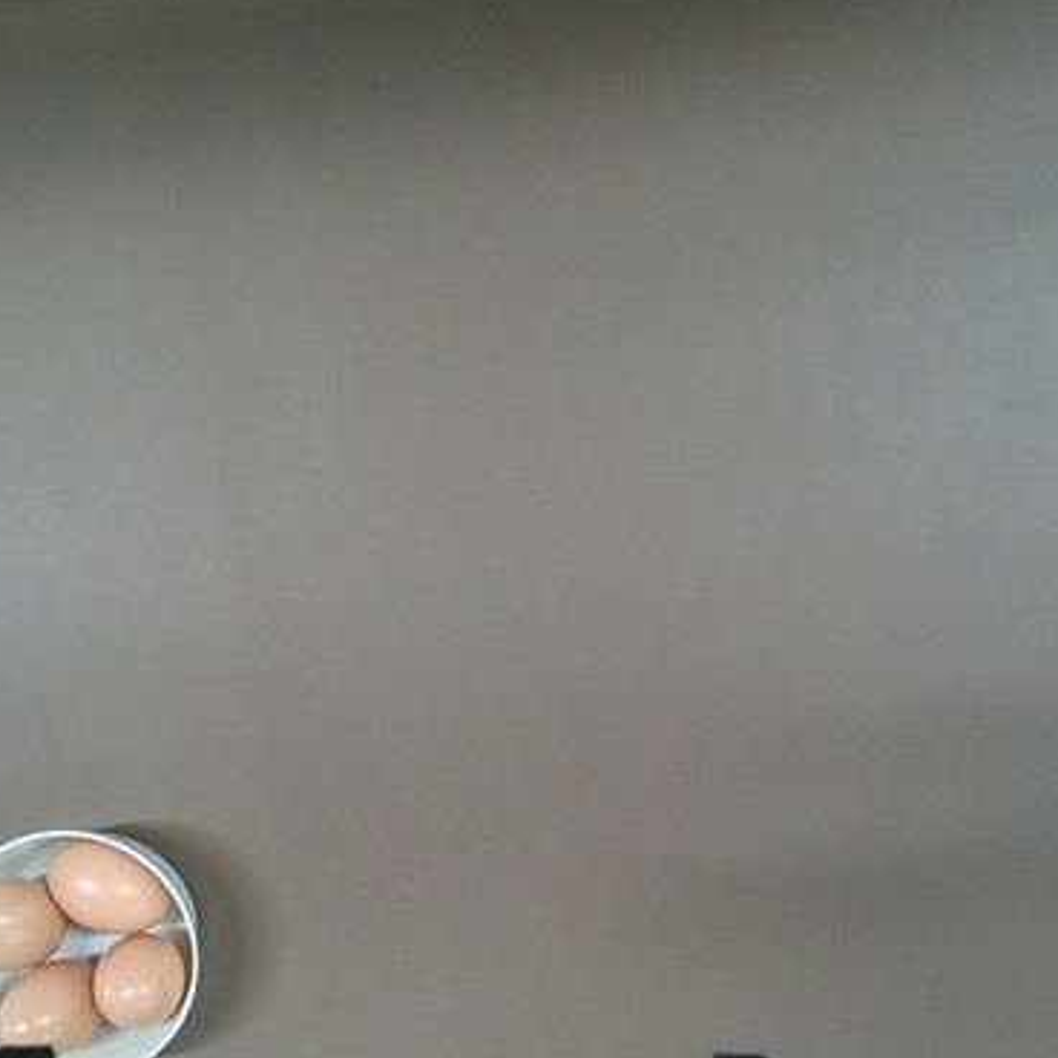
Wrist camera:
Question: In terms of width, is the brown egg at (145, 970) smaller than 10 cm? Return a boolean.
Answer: True

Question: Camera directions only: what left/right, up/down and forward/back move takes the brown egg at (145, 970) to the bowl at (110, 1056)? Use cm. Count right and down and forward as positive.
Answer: [-2.1, +4.5, +1.5]

